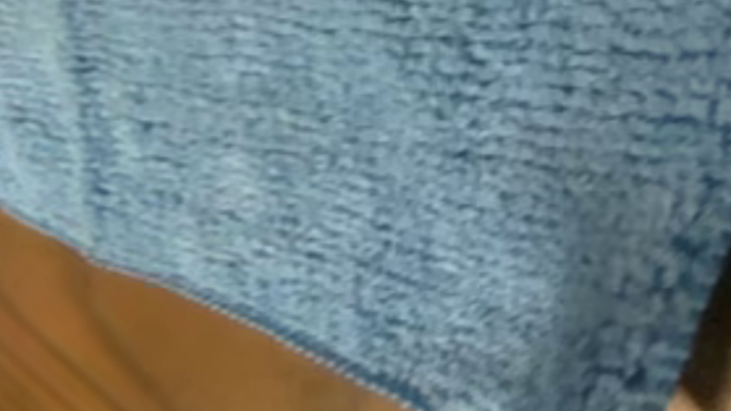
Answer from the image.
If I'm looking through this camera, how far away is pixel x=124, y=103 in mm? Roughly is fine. 187 mm
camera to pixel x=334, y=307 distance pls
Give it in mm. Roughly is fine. 148 mm
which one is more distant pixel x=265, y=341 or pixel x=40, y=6 pixel x=40, y=6
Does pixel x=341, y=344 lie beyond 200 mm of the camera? no
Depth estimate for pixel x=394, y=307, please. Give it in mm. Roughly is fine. 136 mm
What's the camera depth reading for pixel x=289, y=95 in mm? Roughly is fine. 147 mm
